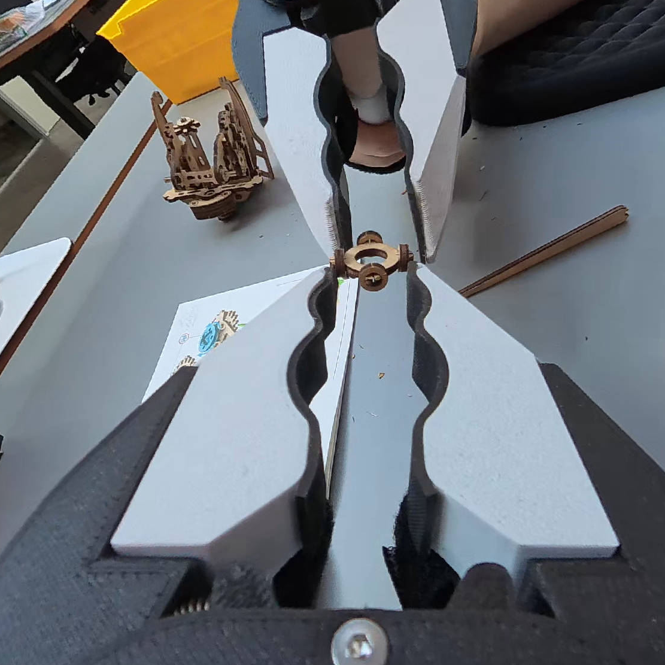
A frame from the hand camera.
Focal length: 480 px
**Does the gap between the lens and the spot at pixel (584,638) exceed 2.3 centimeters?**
yep

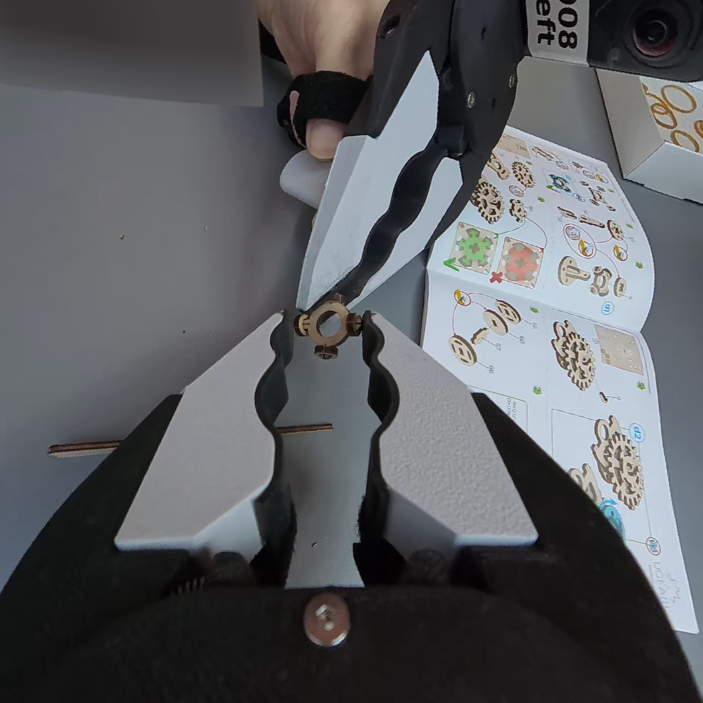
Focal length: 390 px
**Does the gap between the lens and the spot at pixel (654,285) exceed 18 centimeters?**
yep

